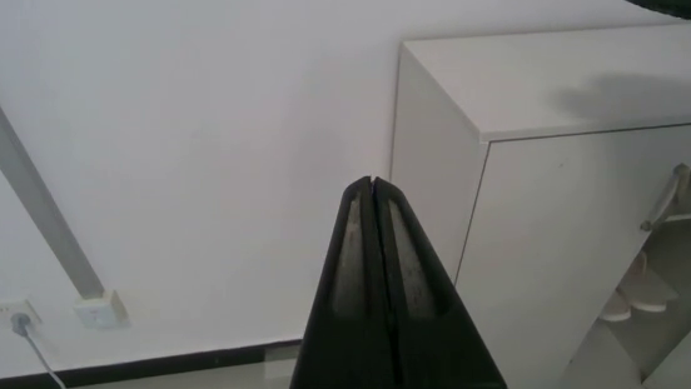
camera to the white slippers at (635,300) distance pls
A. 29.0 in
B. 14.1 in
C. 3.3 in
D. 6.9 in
A
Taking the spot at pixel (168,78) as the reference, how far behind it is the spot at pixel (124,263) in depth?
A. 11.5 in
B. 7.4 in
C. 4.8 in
B
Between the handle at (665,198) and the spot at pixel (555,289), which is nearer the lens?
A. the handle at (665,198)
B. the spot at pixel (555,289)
A
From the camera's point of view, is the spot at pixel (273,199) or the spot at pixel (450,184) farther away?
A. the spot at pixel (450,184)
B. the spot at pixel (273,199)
B
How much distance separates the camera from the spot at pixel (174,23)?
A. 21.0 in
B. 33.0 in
A
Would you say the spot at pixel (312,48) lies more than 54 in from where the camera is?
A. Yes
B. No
B
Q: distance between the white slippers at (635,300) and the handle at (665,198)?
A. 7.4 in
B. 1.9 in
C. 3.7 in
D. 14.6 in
D
